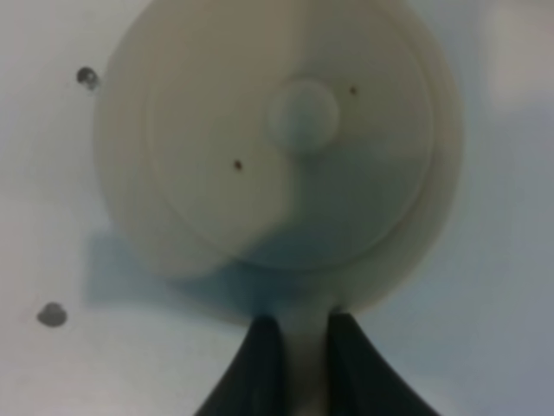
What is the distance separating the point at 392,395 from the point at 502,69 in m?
0.143

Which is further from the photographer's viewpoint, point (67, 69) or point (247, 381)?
point (67, 69)

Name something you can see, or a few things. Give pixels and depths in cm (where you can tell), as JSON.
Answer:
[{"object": "pale loop handle", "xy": [303, 346]}, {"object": "pale beige round-bodied teapot", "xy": [286, 148]}, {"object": "white table", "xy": [502, 303], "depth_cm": 18.8}]

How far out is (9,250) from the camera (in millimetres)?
168

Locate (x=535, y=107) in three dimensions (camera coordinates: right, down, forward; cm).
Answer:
(9.1, -3.6, 18.8)

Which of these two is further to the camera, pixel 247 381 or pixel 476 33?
pixel 476 33

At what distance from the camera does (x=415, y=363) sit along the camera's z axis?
18.5 centimetres

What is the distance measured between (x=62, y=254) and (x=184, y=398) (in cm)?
6.1

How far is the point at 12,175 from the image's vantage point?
168 mm

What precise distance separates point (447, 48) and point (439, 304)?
0.089m

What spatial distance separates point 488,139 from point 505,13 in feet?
0.145

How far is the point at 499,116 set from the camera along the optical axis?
187 millimetres

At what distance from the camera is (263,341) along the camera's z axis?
0.103 metres

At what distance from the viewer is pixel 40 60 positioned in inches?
6.63

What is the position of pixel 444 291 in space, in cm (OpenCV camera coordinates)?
(5.8, 2.9, 18.6)

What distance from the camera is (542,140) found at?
0.620 ft

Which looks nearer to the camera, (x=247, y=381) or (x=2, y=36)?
(x=247, y=381)

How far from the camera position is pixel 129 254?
171mm
